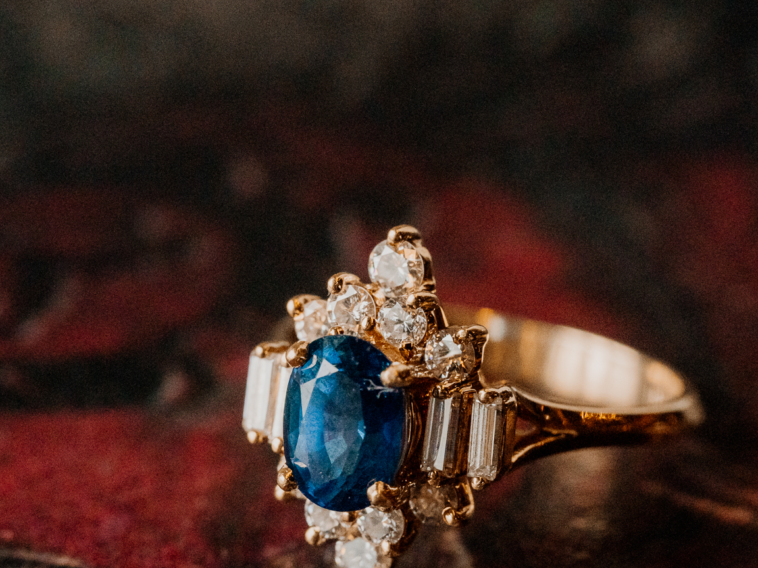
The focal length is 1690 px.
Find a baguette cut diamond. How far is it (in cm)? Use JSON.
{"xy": [261, 392], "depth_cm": 7.3}
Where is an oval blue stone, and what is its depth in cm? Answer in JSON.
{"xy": [342, 423], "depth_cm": 6.9}
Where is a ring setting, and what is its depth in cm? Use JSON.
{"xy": [433, 403], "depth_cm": 7.0}
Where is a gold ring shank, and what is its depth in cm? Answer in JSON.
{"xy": [577, 386], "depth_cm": 9.2}
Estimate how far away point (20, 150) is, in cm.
10.4
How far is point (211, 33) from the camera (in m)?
0.109
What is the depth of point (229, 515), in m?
0.076
